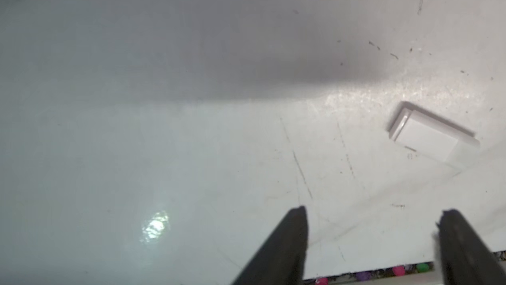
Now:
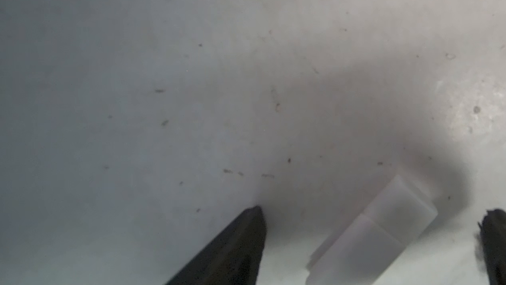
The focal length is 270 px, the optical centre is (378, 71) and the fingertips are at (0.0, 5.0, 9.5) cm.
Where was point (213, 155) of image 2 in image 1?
[366, 28]
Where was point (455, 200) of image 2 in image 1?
[494, 111]
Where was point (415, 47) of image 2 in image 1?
out of view
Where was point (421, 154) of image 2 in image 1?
[488, 74]
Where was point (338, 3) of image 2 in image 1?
out of view
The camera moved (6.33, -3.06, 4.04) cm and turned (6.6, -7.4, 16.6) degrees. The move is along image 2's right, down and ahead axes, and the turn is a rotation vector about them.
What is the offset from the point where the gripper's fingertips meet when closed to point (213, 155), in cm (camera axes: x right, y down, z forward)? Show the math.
Same point in image 1: (366, 28)
Lens distortion: small
Corrected for the turn = (366, 28) rotated by (-6.6, 7.4, -16.6) degrees = (393, 59)
Disparity in x = 393 - 213 = 180 px
Pixels from centre = 393 - 378 = 15 px
Depth = (focal length * move right - pixels from centre * move ahead) / disparity = (270 * 6.33 - 15 * 4.04) / 180 = (1709.1 - 60.6) / 180 = 1648.5 / 180 = 9.2 cm
Right of the camera: about -5.6 cm
Down from the camera: about 2.7 cm
From the fingertips = (right, down, depth) - fingertips = (-5.6, 2.7, 9.2) - (0.0, 5.0, 9.5) = (-5.6, -2.3, -0.3) cm
Would the fingertips close on that exact spot? no
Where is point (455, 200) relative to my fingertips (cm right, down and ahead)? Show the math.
Same point in image 1: (494, 111)
Lens distortion: small
Corrected for the turn = (494, 111) rotated by (-6.6, 7.4, -16.6) degrees = (552, 103)
Disparity in x = 552 - 455 = 97 px
Pixels from centre = 552 - 378 = 174 px
Depth = (focal length * move right - pixels from centre * move ahead) / disparity = (270 * 6.33 - 174 * 4.04) / 97 = (1709.1 - 702.96) / 97 = 1006.14 / 97 = 10.4 cm
Right of the camera: about 3.0 cm
Down from the camera: about 4.6 cm
From the fingertips = (right, down, depth) - fingertips = (3.0, 4.6, 10.4) - (0.0, 5.0, 9.5) = (3.0, -0.4, 0.9) cm
Would the fingertips close on that exact spot? maybe
